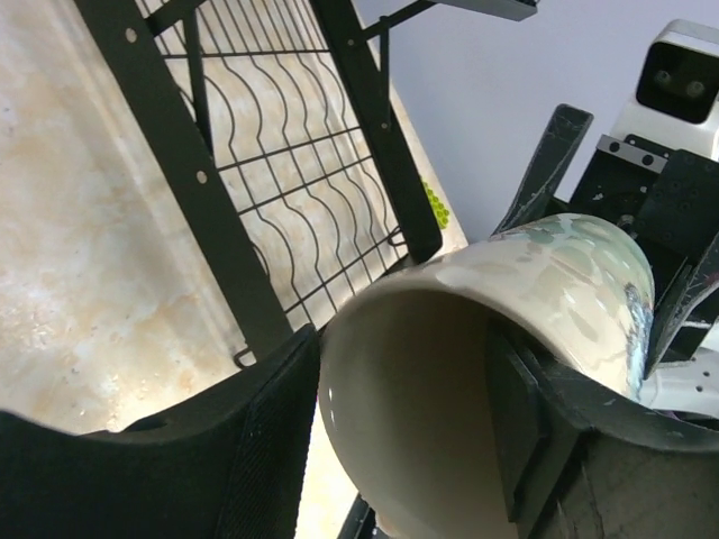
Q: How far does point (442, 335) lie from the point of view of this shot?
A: 0.160 metres
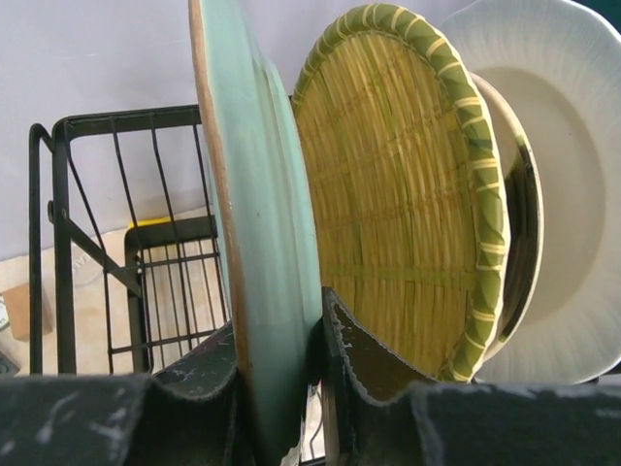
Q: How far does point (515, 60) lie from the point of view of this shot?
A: 0.175 metres
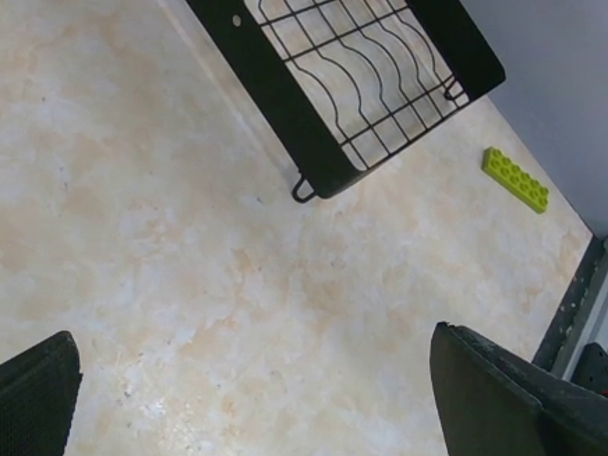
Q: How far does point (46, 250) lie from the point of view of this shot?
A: 0.384 metres
